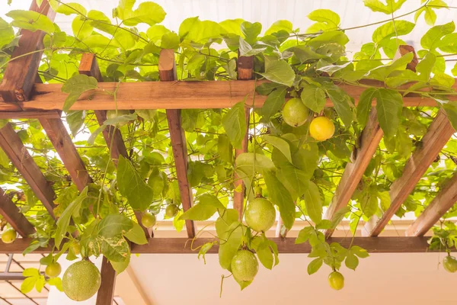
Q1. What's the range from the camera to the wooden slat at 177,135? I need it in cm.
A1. 144.9 centimeters.

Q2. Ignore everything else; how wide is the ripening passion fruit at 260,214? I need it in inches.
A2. 2.4 inches.

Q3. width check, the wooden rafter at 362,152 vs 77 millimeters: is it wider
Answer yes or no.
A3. No.

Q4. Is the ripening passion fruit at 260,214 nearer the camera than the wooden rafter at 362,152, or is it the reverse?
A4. The ripening passion fruit.

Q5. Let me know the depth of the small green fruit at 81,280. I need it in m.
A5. 1.175 meters.

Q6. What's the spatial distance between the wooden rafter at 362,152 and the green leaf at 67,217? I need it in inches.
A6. 30.8 inches.

